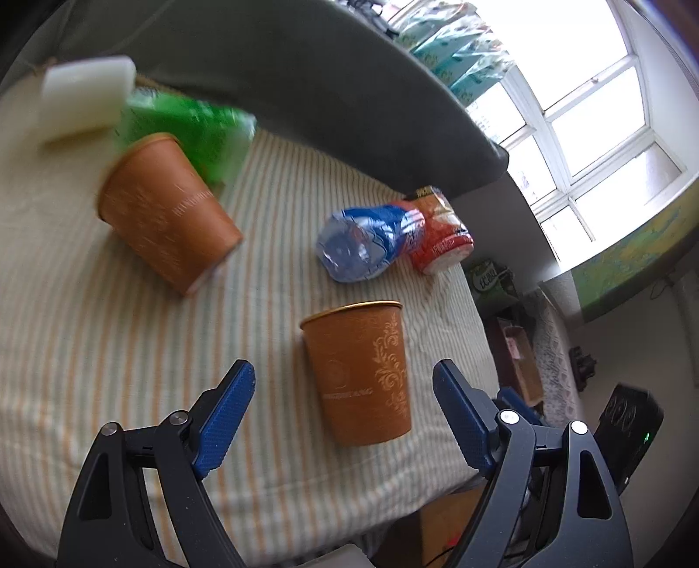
### Measured from the camera, is the orange paper cup at (362, 372) farther than the surface at (177, 252)? True or false?
True.

### distance from camera to the surface at (478, 287)? In cm, please. Number only.
71.6

### For the log: distance between the orange paper cup at (362, 372) and the surface at (333, 204)? In cm, please. Number only.
21.7

### Depth of the surface at (501, 372) from the viewer? In cm, please. Number only.
63.3

### Is the surface at (333, 204) nearer than 10 cm to the camera or not? True or false?
False.

### Work out how far the surface at (359, 347) is from the camera's viewpoint. In cm, please. Number only.
14.7

